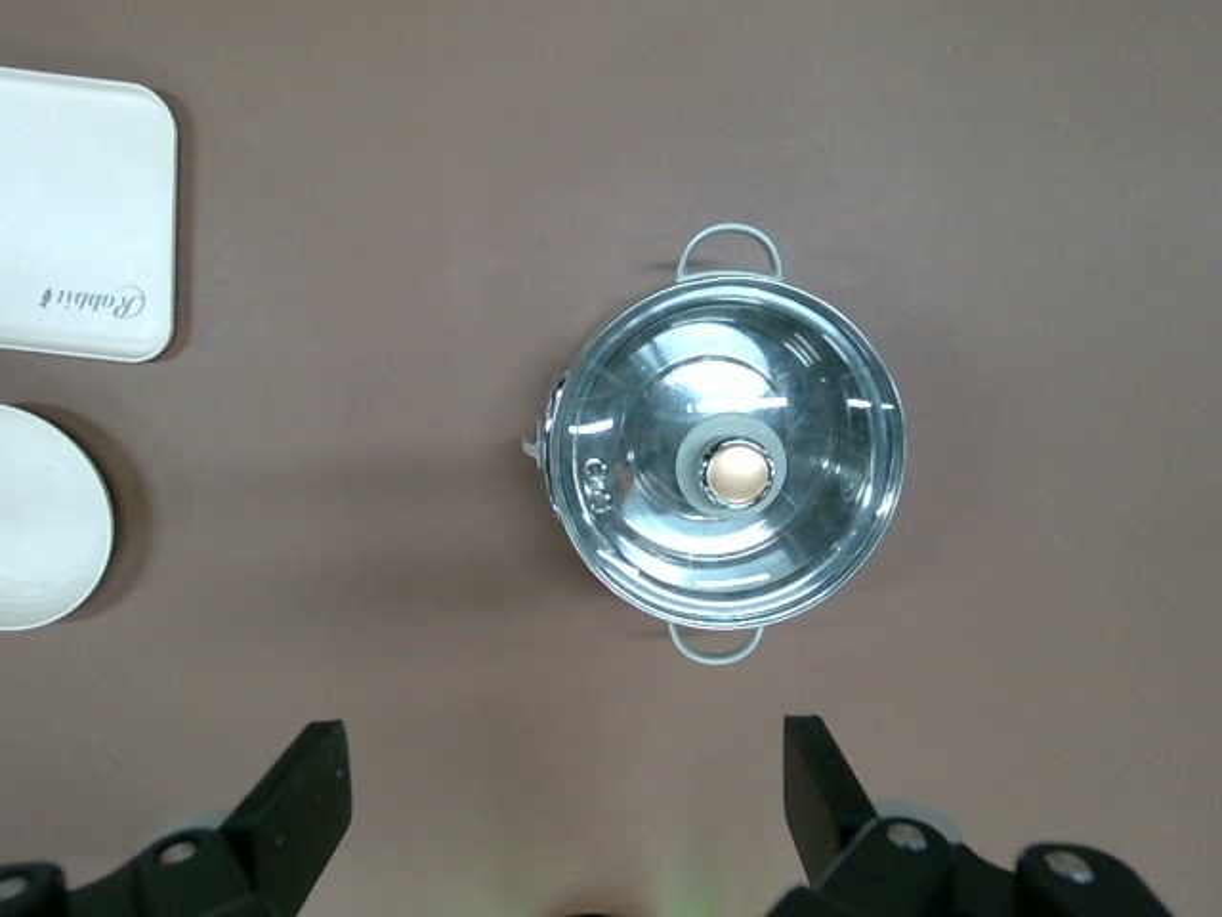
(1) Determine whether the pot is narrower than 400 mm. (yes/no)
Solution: Yes
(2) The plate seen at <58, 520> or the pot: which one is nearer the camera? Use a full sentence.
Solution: Comparing the plate seen at <58, 520> with the pot, the nearer to the camera is the pot.
